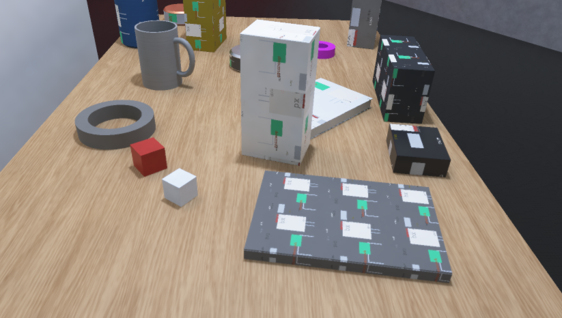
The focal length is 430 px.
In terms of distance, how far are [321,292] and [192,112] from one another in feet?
1.326

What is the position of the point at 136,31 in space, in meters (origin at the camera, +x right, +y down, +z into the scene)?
(-0.244, -0.215, 0.730)

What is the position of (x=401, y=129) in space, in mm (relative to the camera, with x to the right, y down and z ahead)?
(175, -42, 629)

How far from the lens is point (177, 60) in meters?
0.770

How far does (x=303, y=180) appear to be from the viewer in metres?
0.543

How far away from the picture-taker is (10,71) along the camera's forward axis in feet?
2.679

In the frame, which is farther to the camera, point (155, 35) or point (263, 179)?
point (155, 35)

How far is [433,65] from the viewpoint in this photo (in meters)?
2.762

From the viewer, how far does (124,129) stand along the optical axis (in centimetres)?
61.0

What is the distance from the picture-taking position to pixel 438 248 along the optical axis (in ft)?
1.483

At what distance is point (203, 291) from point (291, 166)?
23.1 cm

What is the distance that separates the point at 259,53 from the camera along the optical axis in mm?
521

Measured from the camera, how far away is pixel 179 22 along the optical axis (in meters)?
1.093

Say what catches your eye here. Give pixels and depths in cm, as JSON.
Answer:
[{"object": "mug", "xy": [161, 54], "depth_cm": 74.2}, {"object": "box", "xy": [402, 79], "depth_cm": 66.8}, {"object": "book", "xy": [347, 226], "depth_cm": 47.4}]

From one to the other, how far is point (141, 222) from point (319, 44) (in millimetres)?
637

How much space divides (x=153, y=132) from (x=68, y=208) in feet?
0.607

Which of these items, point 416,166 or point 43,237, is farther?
point 416,166

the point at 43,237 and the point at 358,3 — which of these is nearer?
the point at 43,237
